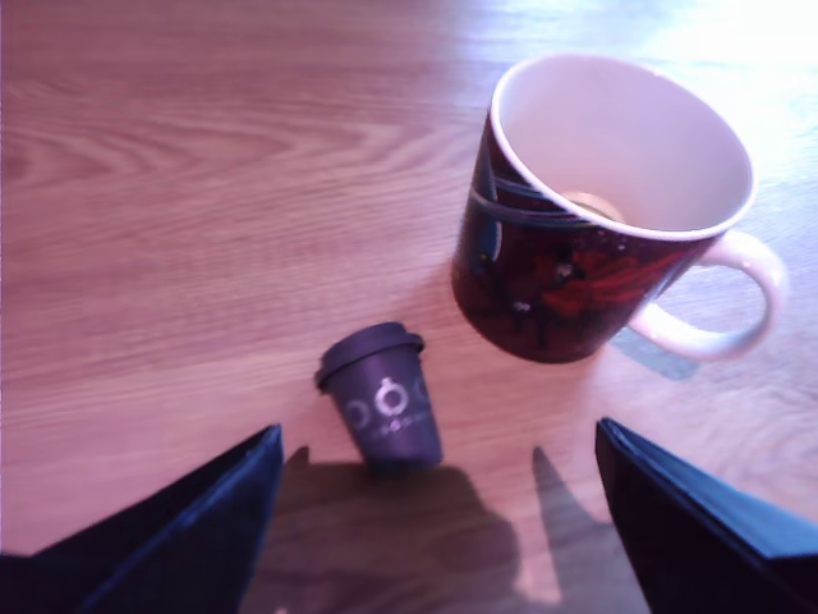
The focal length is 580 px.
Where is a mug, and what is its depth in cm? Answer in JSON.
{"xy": [615, 184], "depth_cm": 22.5}
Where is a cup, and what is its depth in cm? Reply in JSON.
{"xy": [371, 371], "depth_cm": 16.3}
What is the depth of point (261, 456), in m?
0.117
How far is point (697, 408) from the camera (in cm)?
21.9
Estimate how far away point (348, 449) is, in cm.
18.7
